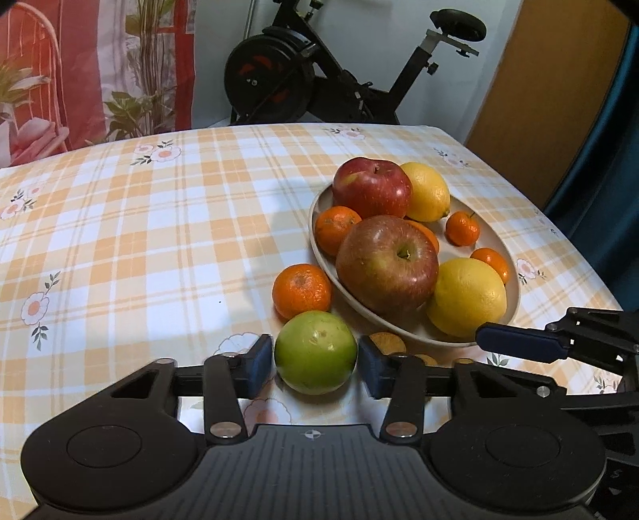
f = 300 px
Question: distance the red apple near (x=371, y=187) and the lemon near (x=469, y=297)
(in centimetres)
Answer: 10.8 centimetres

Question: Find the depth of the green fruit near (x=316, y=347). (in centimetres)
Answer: 13.3 centimetres

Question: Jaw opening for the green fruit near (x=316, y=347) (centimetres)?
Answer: 4.0 centimetres

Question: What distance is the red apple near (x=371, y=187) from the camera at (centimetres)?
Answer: 21.8 centimetres

